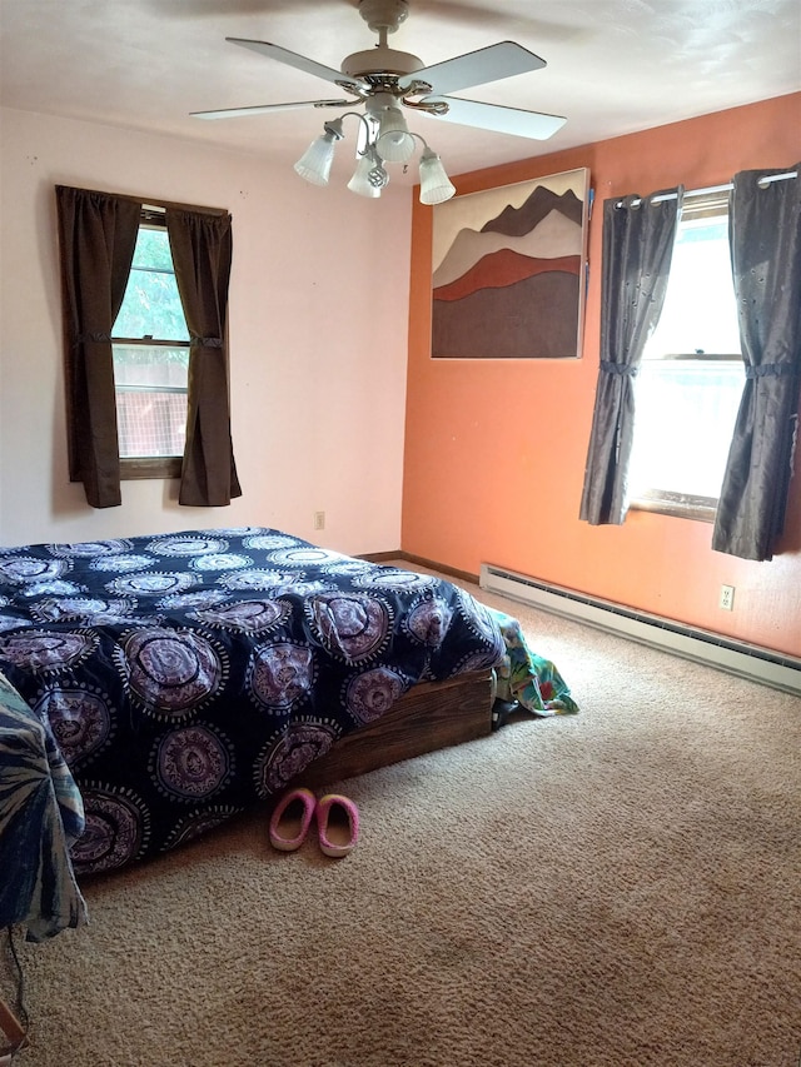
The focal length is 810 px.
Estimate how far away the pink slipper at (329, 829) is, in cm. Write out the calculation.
Opposite edges: (337, 794), (337, 859)
True size across the line of sight ≈ 18.1 cm
Size in pixels = 859 - 794 = 65 px
Depth = focal length * true size / size in pixels = 810 * 18.1 / 65 = 225.6 cm
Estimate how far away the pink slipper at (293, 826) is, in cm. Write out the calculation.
Opposite edges: (302, 788), (279, 852)
True size across the line of sight ≈ 18.9 cm
Size in pixels = sqrt((302 - 279)^2 + (852 - 788)^2) = 68 px
Depth = focal length * true size / size in pixels = 810 * 18.9 / 68 = 225.1 cm
